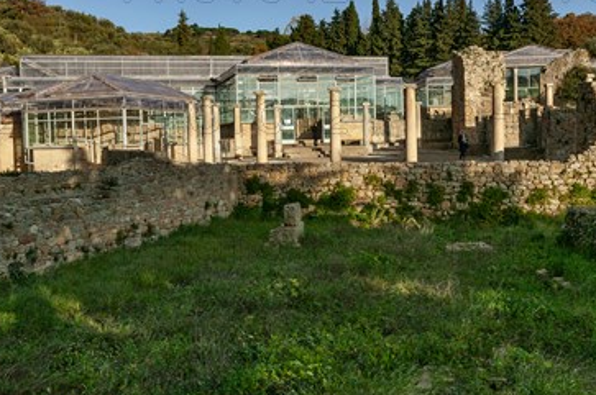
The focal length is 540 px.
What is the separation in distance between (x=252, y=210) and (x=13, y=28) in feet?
214

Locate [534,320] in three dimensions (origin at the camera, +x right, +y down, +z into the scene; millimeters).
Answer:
(2740, 1418, 6517)

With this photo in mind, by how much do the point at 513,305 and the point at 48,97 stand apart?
2449cm

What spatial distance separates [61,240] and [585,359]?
8.61 metres

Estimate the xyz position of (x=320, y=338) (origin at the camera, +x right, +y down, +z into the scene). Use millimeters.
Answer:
(232, 1453, 5768)

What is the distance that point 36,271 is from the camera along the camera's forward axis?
9459mm

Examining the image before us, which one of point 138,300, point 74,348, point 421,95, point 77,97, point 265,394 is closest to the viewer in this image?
point 265,394

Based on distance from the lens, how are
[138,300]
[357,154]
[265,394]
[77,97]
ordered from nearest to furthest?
[265,394], [138,300], [77,97], [357,154]

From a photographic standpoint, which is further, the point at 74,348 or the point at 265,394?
the point at 74,348

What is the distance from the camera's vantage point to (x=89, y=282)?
8.64 meters

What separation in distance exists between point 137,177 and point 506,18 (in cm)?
6491

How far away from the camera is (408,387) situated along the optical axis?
4.70 m

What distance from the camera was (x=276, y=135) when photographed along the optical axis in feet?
102

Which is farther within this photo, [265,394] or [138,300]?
[138,300]

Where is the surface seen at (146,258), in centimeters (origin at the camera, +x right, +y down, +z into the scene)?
(-287, 114, 1034)

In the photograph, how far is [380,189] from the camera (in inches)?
588

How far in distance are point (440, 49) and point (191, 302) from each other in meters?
61.6

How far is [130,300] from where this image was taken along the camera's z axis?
25.0 ft

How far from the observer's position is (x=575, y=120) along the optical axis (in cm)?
1846

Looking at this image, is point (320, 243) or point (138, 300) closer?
point (138, 300)

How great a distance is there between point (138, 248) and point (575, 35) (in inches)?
2596

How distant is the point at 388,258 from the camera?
31.7 feet

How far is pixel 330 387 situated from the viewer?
15.4ft
